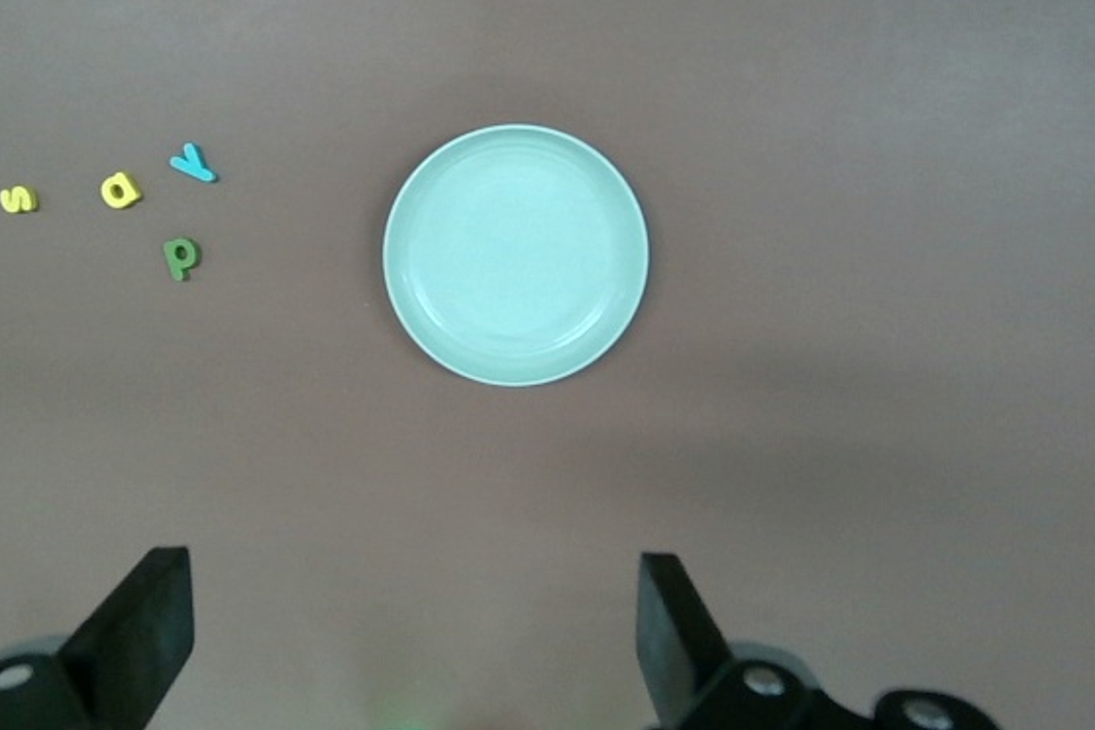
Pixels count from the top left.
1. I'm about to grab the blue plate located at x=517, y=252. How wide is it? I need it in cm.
about 19.8 cm
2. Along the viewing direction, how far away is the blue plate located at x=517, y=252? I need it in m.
about 0.588 m
